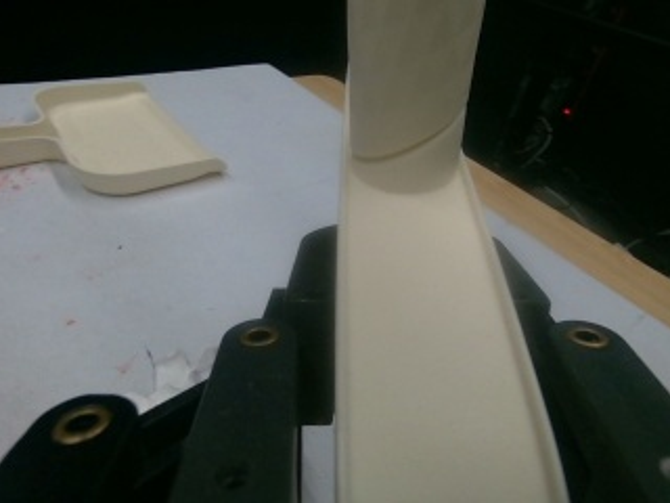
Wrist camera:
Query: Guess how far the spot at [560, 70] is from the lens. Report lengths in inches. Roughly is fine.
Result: 66 inches
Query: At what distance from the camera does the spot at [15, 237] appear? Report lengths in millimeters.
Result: 287 millimeters
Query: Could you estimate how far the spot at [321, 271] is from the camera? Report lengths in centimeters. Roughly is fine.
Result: 9 centimeters
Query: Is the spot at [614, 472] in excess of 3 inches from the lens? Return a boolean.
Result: False
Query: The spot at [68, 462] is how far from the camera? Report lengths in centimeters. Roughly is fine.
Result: 5 centimeters
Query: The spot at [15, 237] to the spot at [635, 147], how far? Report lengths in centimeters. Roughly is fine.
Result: 178 centimeters
